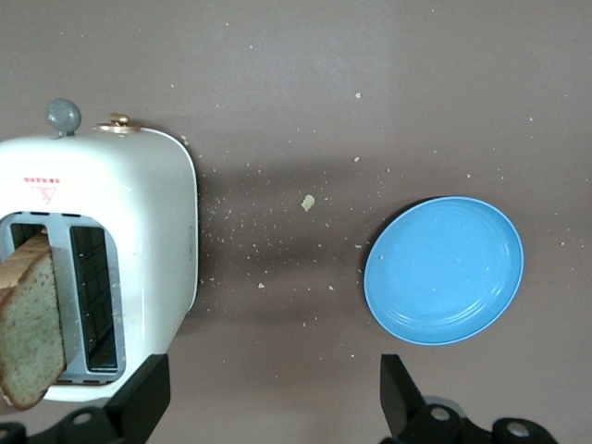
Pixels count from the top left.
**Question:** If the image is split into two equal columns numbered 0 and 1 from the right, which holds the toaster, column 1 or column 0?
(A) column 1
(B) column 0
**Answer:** A

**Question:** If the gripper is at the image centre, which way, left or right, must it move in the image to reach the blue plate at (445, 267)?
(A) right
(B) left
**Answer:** A

